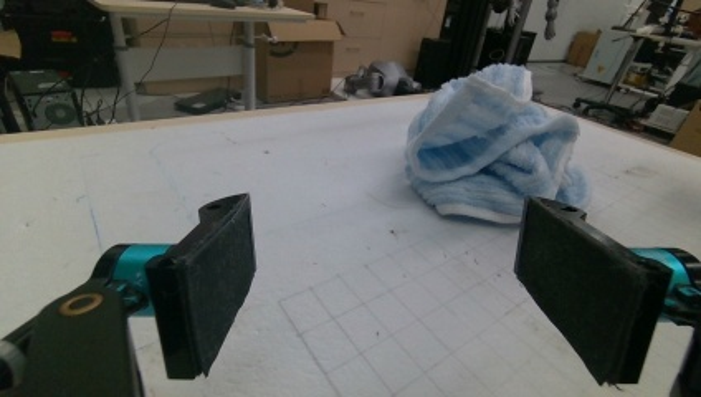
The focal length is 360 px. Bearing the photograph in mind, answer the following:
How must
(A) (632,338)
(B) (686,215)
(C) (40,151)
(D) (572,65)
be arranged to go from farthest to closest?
(D) (572,65) > (B) (686,215) > (C) (40,151) > (A) (632,338)

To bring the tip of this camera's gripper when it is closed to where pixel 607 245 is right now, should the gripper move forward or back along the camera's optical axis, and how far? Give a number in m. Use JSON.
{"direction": "back", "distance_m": 0.043}

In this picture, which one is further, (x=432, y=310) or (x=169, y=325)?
(x=432, y=310)

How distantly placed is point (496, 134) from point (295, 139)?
0.655 ft

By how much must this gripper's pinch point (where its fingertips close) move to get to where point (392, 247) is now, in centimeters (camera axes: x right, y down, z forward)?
(1.9, 2.5, 12.9)

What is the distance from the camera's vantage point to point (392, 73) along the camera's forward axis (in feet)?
8.441

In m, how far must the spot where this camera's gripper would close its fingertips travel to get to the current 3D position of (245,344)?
0.101

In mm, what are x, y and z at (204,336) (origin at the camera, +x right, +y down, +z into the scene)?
(-29, 28, 71)

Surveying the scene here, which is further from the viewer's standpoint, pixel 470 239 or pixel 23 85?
pixel 23 85

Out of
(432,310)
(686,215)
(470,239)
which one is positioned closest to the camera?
(432,310)

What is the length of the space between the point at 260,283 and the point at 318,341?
0.049 m

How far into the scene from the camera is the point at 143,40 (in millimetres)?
1919

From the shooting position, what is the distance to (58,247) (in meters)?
0.206

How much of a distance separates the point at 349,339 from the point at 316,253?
0.066 meters

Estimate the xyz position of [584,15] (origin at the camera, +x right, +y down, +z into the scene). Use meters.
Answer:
(2.513, -1.968, 3.826)

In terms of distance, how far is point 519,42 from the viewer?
346.0 centimetres

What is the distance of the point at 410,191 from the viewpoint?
1.027 feet

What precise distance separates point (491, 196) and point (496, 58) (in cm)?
362.6

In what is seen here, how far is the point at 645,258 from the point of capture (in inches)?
2.57

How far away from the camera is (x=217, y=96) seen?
2.243 m

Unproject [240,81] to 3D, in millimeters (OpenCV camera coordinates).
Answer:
(-703, -744, 2283)

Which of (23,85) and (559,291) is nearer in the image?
(559,291)

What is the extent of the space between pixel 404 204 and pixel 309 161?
0.334ft

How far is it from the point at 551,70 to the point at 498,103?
15.078 ft

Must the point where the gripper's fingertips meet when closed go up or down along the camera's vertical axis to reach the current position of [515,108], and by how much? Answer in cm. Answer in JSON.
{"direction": "up", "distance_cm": 7.3}

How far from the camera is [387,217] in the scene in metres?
0.274

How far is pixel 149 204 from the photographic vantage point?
252 millimetres
